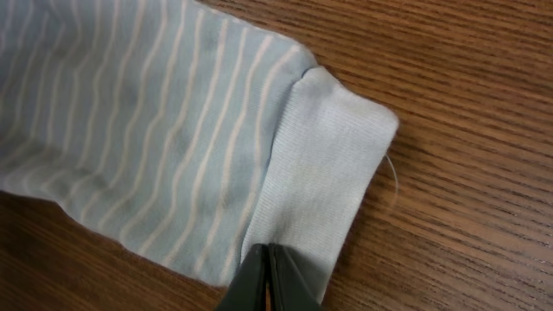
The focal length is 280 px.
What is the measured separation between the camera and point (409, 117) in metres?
0.09

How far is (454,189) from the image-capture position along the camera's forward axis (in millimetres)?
86

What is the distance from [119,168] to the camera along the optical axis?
112mm

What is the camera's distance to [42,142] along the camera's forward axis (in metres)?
0.12

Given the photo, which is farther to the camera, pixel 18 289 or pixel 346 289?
pixel 18 289

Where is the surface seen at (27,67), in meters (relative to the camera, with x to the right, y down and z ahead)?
(-0.110, -0.039, 0.124)

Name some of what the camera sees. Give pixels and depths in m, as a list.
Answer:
- garment [320, 164]: 0.092 m

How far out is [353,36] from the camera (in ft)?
0.30

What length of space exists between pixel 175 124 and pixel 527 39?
0.380 ft

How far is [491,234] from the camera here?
3.28 inches

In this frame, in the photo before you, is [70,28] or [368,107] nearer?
[368,107]

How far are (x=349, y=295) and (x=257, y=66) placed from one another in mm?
83

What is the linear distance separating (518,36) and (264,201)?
0.300ft

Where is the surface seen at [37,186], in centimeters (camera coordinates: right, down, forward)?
(-9.9, 1.3, 11.6)

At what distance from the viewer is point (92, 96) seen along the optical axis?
0.12 meters

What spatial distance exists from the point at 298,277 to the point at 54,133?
120 mm

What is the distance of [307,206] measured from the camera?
0.09 m
